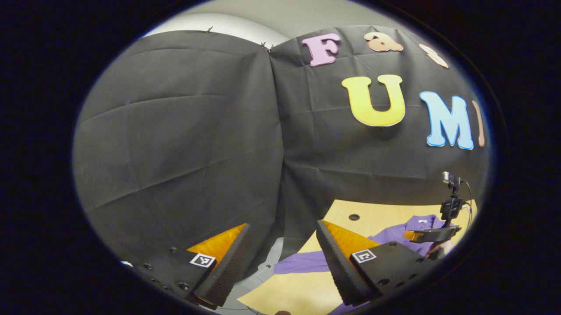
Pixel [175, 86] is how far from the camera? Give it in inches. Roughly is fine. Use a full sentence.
Relative to the camera, pixel [175, 86] sits at a depth of 18 inches.

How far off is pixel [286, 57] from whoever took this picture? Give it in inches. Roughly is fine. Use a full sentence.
Pixel [286, 57] appears at a camera distance of 36 inches.

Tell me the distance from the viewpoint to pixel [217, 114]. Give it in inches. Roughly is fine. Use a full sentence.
By my estimate, pixel [217, 114] is 27 inches from the camera.

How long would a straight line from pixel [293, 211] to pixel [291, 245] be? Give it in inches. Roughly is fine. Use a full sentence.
The Euclidean distance from pixel [293, 211] to pixel [291, 245] measures 17 inches.

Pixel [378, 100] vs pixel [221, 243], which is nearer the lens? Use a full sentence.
Measured from the camera, the closer of pixel [378, 100] and pixel [221, 243] is pixel [221, 243].

